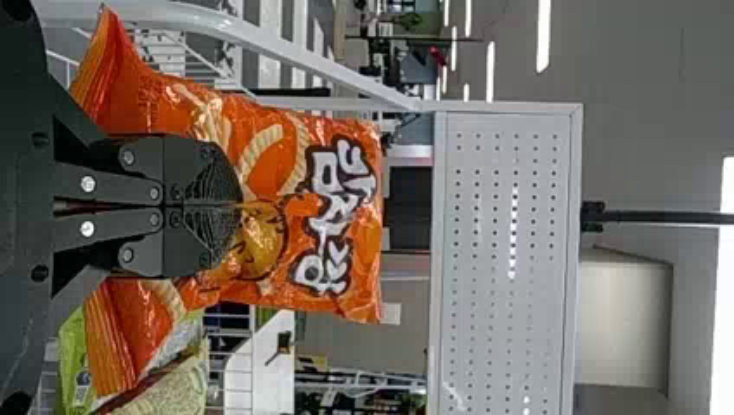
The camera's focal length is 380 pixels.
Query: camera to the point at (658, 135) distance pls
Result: About 7.2 feet.
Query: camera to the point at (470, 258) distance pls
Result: About 1.6 feet.
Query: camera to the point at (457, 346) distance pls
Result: About 1.6 feet.
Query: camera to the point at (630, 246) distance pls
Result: About 8.0 feet.
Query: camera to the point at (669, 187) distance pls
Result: About 6.9 feet.
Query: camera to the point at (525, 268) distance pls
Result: About 1.6 feet.
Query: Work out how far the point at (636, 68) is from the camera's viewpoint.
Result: About 8.0 feet.
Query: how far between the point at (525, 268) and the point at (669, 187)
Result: About 7.2 feet.
